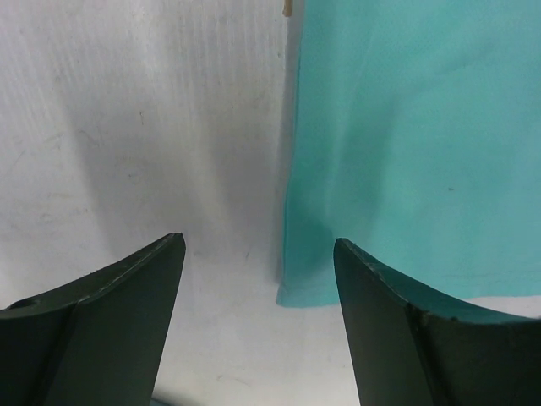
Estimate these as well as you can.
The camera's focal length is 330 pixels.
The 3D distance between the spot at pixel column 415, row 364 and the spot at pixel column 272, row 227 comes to 0.10 meters.
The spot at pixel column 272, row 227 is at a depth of 0.16 meters.
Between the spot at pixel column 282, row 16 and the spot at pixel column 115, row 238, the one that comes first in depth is the spot at pixel column 282, row 16.
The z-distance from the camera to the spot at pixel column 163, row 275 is 0.13 meters.
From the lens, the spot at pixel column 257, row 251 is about 0.17 meters away.
